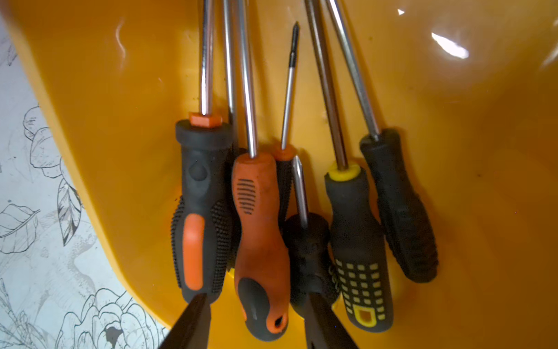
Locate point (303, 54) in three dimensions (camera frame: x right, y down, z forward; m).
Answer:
(0.010, -0.048, 0.102)

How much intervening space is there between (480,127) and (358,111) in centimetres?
4.5

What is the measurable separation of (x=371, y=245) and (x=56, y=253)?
24.1 cm

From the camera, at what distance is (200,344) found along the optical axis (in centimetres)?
8.1

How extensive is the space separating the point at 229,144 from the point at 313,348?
0.269 feet

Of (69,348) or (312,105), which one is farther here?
(69,348)

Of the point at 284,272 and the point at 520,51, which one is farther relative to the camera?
the point at 284,272

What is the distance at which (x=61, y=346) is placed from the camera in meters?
0.178

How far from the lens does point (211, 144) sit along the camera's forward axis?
0.096 metres

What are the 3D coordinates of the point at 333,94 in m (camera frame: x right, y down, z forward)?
(0.023, -0.032, 0.102)

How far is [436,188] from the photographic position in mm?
112

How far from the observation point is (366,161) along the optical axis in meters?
0.108

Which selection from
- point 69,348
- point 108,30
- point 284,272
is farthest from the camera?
point 69,348

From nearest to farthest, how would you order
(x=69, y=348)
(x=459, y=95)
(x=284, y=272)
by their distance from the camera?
1. (x=459, y=95)
2. (x=284, y=272)
3. (x=69, y=348)

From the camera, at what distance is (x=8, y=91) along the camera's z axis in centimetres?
17.7

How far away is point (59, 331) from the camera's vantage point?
0.178m

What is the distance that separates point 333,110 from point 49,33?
9.9cm

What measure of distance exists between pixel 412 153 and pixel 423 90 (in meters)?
0.025

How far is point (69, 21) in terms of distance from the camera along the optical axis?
0.209 ft

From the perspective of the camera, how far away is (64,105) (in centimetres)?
6.8

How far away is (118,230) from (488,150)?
15.8 centimetres

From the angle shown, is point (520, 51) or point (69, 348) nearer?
point (520, 51)

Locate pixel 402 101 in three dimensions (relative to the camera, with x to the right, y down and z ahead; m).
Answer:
(0.050, -0.028, 0.102)
